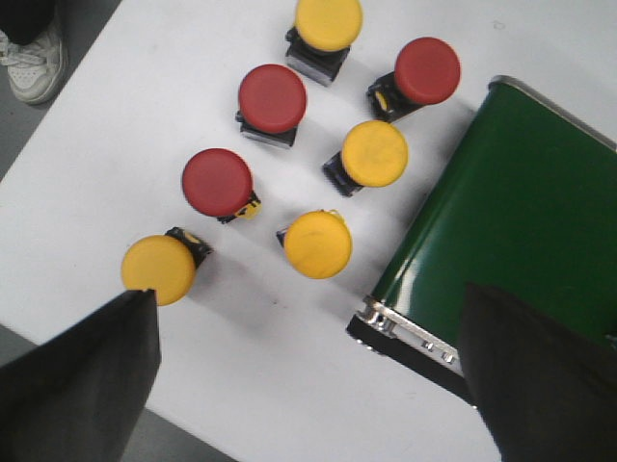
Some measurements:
With left and right reversed by mistake, which of the red button near (273, 93) or the yellow button near (159, 264) would be picked as 'the one on the left'? The red button
With y measured upward from the image's bottom edge, which of the yellow button near (159, 264) or the red button near (273, 93) comes first when sorting by y descending? The red button
Which side of the yellow button near (159, 264), right or left from the camera's view, is farther from the red button near (273, 93) for a hand to reach in? Left
